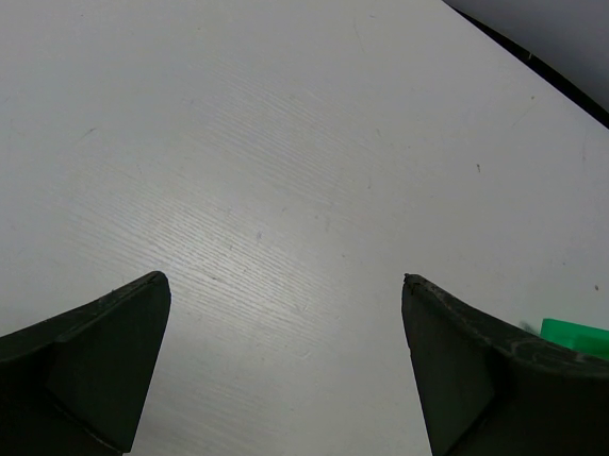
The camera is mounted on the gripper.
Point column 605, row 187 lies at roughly 20.7 in from the camera.
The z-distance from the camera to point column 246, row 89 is 14.7 in.
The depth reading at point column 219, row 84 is 14.4 in.
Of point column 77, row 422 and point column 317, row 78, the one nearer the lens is point column 77, row 422.
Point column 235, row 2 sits 15.2 in from the camera.
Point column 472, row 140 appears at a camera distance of 18.1 in.
